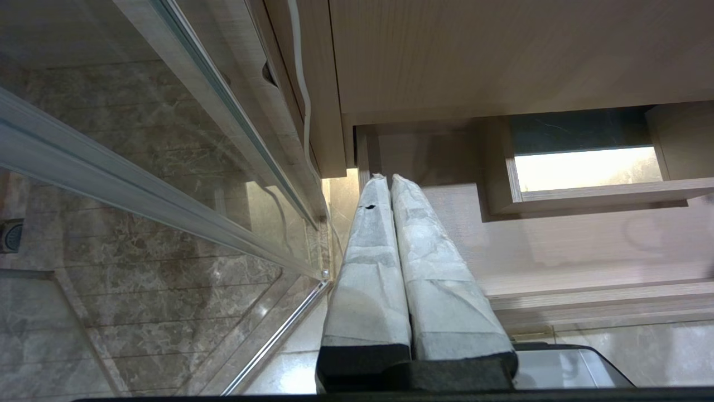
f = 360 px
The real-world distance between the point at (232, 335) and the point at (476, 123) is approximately 70.7 centimeters.
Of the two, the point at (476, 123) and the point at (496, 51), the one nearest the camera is the point at (496, 51).
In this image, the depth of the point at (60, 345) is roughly 78.7 centimeters.
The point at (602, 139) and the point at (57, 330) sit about 125.0 centimeters from each other.
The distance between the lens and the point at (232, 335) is 83.0 centimeters.
